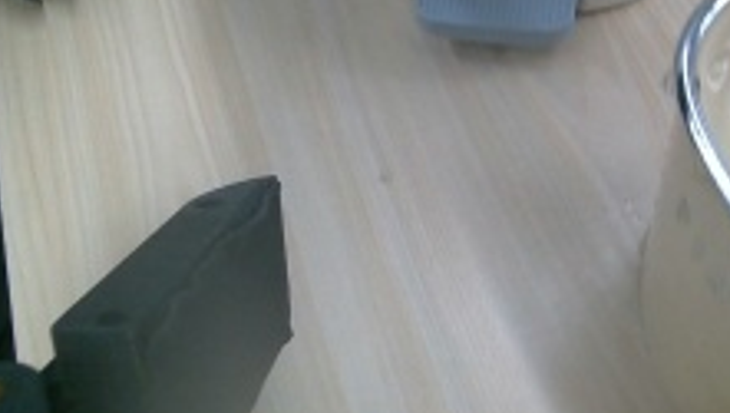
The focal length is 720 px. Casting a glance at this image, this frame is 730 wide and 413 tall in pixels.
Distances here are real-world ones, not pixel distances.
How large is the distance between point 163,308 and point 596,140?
0.810 feet

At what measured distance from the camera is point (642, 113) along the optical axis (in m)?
0.289

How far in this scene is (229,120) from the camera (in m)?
0.324

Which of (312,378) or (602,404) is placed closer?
(602,404)

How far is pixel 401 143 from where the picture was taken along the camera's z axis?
30.3 centimetres

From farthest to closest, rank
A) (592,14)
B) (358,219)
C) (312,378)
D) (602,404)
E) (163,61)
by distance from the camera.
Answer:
(163,61) → (592,14) → (358,219) → (312,378) → (602,404)

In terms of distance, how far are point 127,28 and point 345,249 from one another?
160 mm

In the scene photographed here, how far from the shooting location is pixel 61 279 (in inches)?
11.96

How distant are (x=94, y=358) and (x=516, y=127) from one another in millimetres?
248

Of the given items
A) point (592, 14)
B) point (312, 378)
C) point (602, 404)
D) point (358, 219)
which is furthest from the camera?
point (592, 14)

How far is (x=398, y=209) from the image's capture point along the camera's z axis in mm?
291

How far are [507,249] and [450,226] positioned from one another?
2.4cm

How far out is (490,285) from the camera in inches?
10.65

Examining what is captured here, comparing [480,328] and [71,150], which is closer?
[480,328]

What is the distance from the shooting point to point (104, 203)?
1.037 ft

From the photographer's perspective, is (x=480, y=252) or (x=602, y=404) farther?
(x=480, y=252)

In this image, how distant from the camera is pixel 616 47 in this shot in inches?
11.99

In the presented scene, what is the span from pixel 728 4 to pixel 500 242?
0.459 feet

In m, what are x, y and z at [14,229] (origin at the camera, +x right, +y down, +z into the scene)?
(-0.138, 0.009, 0.317)

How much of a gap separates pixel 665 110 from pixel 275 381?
189 mm

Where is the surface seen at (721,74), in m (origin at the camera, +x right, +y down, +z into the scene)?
(0.088, -0.033, 0.165)

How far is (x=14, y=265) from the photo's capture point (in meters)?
0.310

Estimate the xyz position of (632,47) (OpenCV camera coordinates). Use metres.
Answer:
(0.119, -0.071, 0.303)
